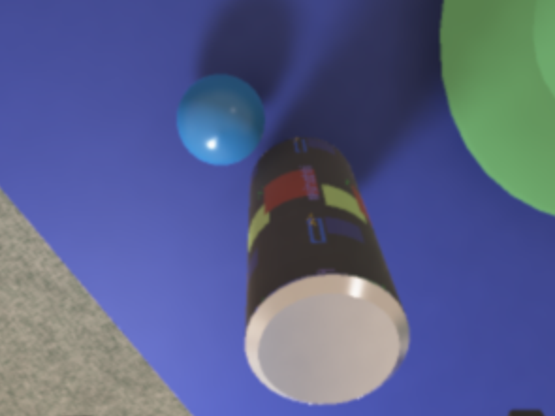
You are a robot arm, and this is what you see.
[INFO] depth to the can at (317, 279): 17 cm
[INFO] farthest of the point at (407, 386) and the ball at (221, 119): the point at (407, 386)
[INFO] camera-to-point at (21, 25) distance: 26 cm
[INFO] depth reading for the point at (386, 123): 29 cm
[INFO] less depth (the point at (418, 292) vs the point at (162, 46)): the point at (162, 46)
